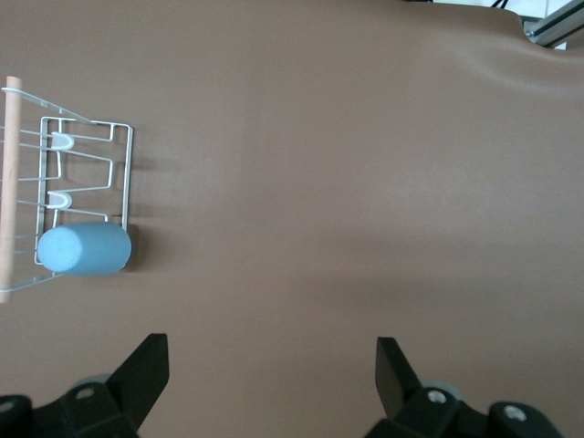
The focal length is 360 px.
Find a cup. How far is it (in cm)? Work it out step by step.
Location: (85, 248)
Endpoints: (36, 248), (131, 248)
Size in the image = 131 - 36 = 95 px
Real size ≈ 11.5 cm
Distance = focal length × real size / size in the image = 360 × 11.5 / 95 = 43.6 cm
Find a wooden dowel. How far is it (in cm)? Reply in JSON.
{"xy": [12, 183], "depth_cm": 38.5}
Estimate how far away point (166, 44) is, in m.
0.548
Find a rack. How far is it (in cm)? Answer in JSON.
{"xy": [119, 164], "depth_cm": 55.3}
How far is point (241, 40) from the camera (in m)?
0.557
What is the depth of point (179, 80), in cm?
55.3
